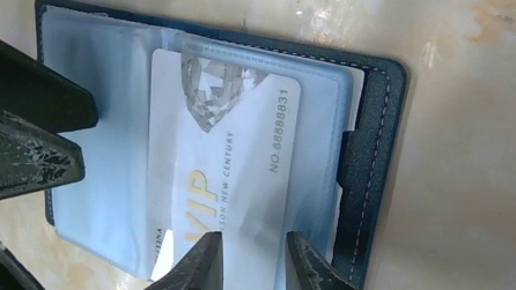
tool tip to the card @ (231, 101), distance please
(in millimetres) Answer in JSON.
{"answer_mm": 43}
